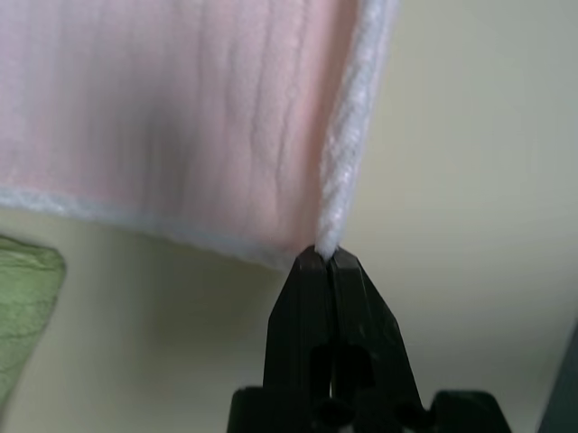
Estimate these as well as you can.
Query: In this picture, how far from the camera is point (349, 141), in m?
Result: approx. 0.124 metres
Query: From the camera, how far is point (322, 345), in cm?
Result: approx. 7.7 centimetres
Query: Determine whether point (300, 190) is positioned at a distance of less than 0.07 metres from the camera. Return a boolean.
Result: false
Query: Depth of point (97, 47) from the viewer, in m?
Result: approx. 0.138 metres
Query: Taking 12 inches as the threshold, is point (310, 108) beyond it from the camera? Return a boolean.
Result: false
